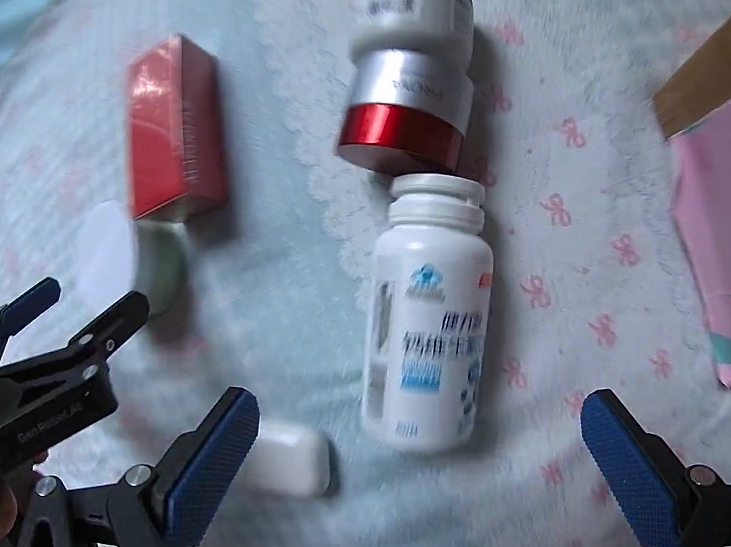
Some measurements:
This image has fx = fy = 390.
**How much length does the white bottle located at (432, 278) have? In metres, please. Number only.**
0.107

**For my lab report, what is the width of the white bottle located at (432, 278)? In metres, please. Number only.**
0.045

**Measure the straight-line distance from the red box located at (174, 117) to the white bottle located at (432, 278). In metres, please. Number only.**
0.153

